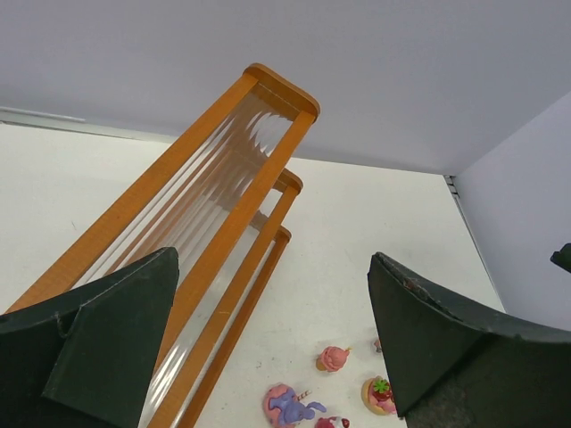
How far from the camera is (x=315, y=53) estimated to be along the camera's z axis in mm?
608

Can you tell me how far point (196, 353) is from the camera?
1.259 ft

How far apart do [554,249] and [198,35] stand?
872 mm

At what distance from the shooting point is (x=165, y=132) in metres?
0.713

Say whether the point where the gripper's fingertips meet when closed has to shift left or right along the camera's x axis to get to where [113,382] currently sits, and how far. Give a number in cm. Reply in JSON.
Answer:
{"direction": "left", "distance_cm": 4.2}

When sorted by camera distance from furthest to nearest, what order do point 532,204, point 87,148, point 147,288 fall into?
point 532,204 → point 87,148 → point 147,288

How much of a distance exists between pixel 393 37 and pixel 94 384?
2.196 ft

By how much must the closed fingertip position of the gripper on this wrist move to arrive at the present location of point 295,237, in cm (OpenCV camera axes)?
(2.9, 2.2, 56.1)

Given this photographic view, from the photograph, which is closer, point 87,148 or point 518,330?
point 518,330

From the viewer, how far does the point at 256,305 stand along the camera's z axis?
606 millimetres

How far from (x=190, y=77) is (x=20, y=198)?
337 millimetres

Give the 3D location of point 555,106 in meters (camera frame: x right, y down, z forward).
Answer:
(0.642, -0.264, 0.819)

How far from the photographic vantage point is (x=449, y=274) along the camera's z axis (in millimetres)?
831

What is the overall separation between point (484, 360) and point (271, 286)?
0.584 meters

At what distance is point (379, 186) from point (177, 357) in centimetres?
66.7

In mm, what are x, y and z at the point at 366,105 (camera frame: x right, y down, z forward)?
(175, -238, 740)

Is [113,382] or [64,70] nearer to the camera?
[113,382]

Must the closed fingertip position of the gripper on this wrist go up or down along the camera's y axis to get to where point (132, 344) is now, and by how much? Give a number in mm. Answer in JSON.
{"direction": "down", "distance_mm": 22}

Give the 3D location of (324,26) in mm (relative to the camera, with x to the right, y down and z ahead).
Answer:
(66, -311, 565)

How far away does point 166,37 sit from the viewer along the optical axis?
21.28 inches

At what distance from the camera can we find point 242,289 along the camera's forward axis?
446 millimetres

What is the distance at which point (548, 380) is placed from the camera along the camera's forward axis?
0.168 ft

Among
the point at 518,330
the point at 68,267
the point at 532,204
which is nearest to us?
the point at 518,330

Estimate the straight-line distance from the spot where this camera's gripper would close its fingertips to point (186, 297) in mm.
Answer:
157

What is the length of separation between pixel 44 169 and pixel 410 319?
2.154 ft

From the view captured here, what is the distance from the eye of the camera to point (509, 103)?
2.631 feet
